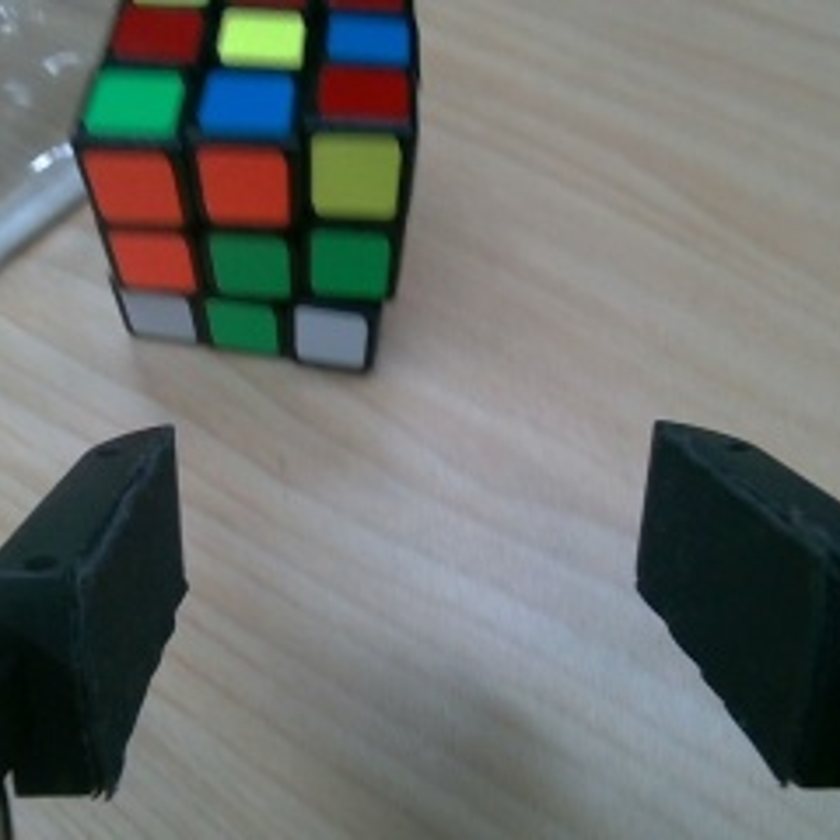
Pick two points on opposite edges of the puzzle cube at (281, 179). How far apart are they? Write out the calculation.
Real size ≈ 5.4 cm
Edge pixels: (83, 168), (412, 187)
Apparent size = √((412 − 83)² + (187 − 168)²) = 330 px
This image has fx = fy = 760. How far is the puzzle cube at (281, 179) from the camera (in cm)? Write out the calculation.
Distance from the camera = focal length × real size / apparent size = 760 × 5.4 / 330 = 12.4 cm
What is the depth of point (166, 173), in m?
0.124
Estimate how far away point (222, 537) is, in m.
0.143
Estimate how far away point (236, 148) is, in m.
0.120
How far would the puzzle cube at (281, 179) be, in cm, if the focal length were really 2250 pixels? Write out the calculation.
Distance from the camera = focal length × real size / apparent size = 2250 × 5.4 / 330 = 36.8 cm
